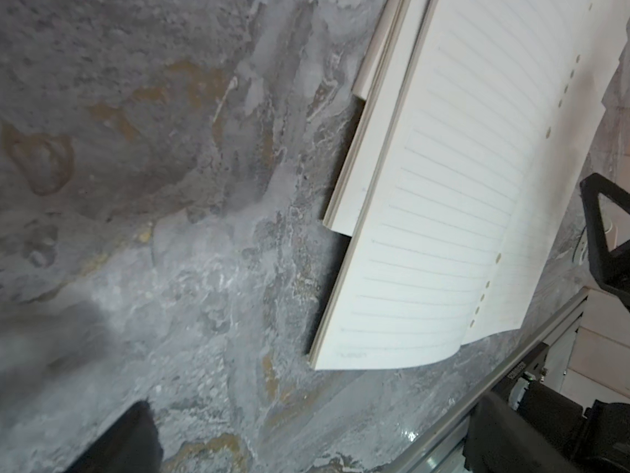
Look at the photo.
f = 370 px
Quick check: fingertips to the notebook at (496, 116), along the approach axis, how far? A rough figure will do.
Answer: approximately 0.14 metres
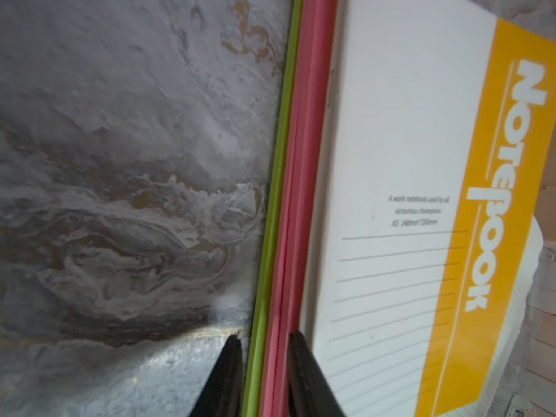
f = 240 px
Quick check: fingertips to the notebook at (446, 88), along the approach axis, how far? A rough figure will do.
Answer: approximately 0.05 metres
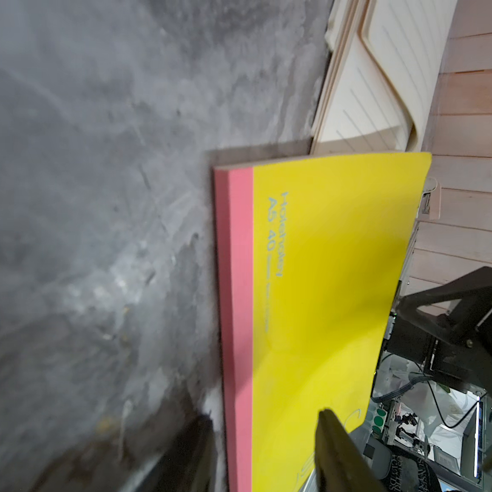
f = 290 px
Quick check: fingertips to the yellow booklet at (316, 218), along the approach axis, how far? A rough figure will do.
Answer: approximately 0.03 metres
